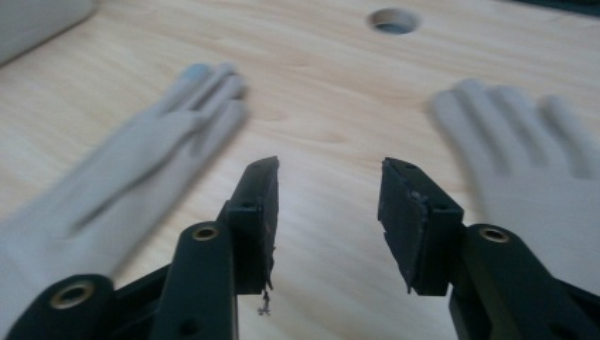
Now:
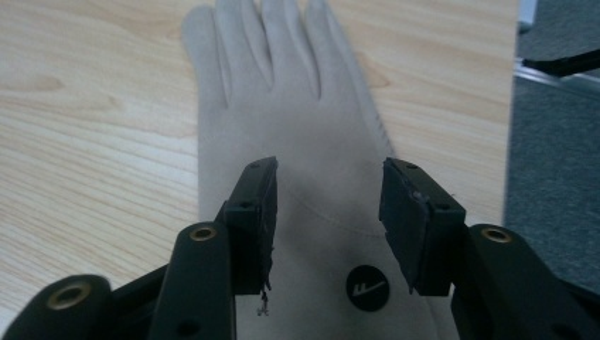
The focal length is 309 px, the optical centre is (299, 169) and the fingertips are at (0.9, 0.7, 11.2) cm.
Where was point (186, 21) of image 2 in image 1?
[435, 101]
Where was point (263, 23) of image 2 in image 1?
[513, 110]
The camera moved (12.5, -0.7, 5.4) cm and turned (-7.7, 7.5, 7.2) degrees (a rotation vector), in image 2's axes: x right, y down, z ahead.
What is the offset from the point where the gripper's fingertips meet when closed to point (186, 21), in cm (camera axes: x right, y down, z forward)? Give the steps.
In image 1: (435, 101)
Lens distortion: small
With the camera's turn undone = (435, 101) rotated by (7.7, -7.5, -7.2) degrees = (382, 46)
Disparity in x = 382 - 186 = 196 px
Pixels from centre = 382 - 299 = 83 px
Depth = (focal length * move right - pixels from centre * move ahead) / disparity = (309 * 12.5 - 83 * 5.4) / 196 = (3862.5 - 448.2) / 196 = 3414.3 / 196 = 17.4 cm
Right of the camera = (x - centre x) * depth / focal length = (186 - 299) * 17.4 / 309 = -6.4 cm
Down from the camera = (y - centre y) * depth / focal length = (21 - 169) * 17.4 / 309 = -8.3 cm
From the fingertips = (right, down, depth) - fingertips = (-6.4, -8.3, 17.4) - (0.9, 0.7, 11.2) = (-7.3, -9.0, 6.2) cm
Between the fingers? no
